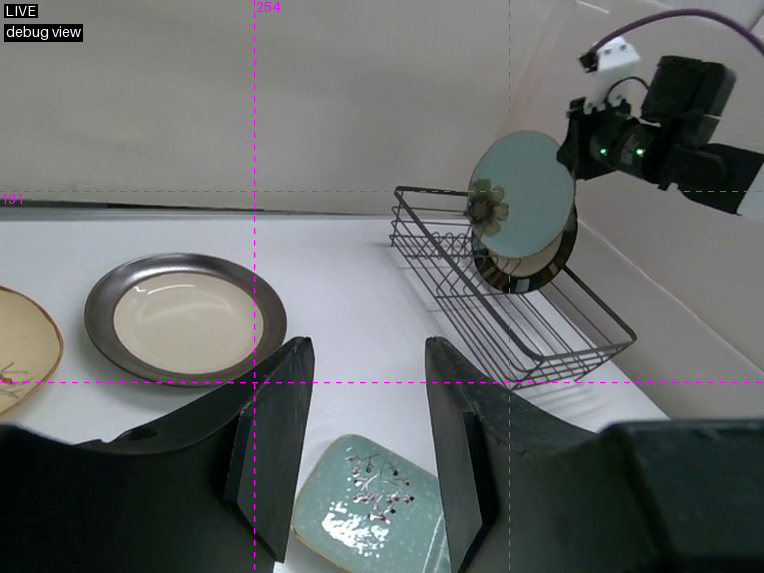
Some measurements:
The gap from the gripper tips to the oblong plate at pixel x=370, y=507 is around 36.9 cm.
